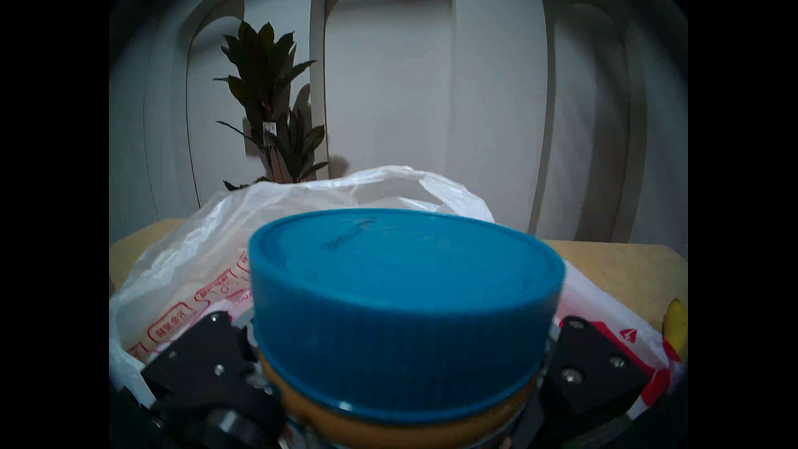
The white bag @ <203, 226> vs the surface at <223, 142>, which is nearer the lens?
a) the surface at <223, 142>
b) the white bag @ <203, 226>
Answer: b)
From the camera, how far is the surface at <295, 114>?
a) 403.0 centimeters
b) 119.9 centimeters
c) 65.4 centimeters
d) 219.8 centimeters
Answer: b)
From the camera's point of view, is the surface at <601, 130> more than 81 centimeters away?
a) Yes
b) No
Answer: a)
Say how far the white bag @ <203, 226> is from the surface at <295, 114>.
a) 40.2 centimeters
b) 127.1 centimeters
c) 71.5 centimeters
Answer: b)
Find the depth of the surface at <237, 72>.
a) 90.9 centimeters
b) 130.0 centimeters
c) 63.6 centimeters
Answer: b)
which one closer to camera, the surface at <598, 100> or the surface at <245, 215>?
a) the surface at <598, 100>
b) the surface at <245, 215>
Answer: b)
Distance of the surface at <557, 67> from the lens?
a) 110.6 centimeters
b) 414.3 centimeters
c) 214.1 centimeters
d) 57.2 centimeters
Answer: a)
